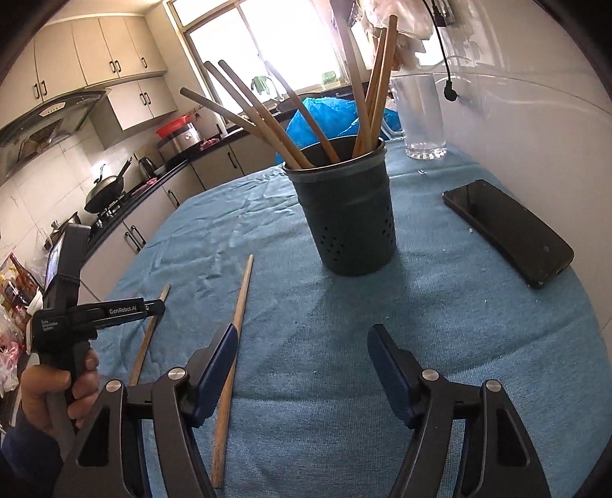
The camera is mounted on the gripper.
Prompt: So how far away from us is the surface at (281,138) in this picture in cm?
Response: 16.3 cm from the camera.

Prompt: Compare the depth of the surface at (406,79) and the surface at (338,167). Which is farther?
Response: I think the surface at (406,79).

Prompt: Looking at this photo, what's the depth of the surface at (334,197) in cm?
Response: Maybe 15.1 cm.

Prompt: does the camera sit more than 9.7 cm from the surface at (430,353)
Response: yes

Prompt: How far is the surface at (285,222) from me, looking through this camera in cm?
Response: I'd estimate 30.8 cm.

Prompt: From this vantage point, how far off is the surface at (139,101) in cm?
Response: The camera is 116.4 cm from the surface at (139,101).

